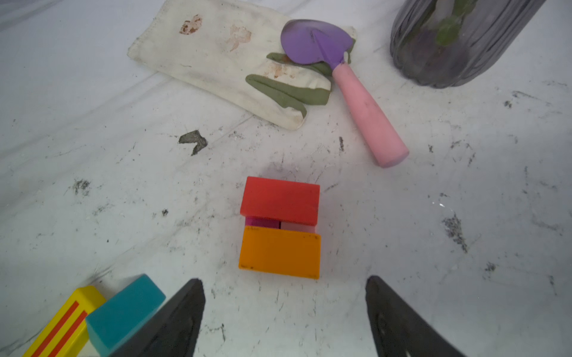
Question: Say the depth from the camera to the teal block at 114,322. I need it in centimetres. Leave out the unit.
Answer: 14.7

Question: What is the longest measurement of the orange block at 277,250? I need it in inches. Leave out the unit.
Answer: 2.3

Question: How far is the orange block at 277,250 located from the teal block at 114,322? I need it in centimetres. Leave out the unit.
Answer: 12.9

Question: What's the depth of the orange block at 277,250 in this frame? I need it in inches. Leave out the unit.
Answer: 5.8

